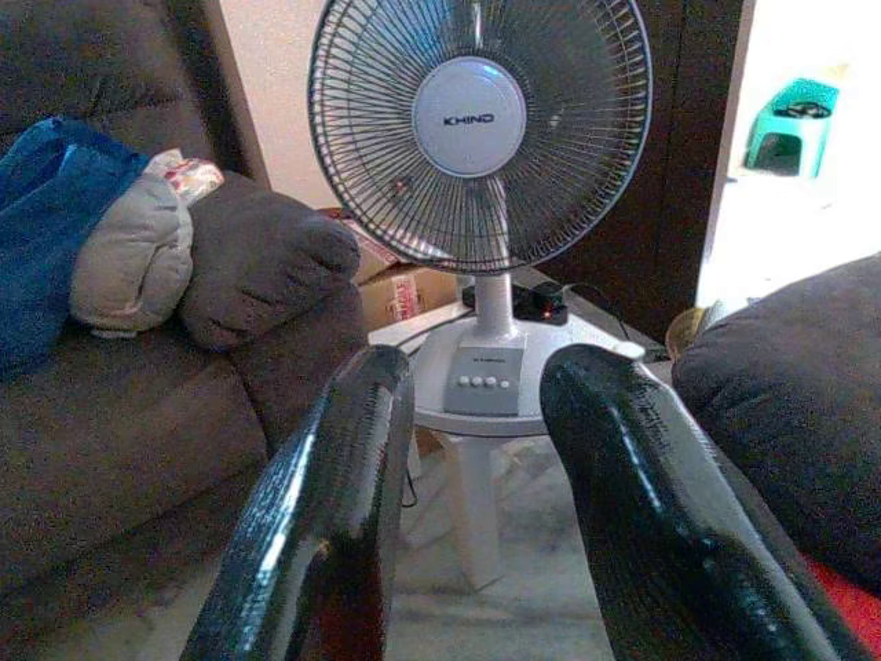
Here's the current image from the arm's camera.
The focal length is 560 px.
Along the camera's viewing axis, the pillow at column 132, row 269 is 800 millimetres out.
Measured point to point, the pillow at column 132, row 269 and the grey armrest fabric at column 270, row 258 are 199 millimetres apart.
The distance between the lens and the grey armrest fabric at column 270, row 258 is 801 millimetres.
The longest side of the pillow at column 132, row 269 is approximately 234 millimetres.
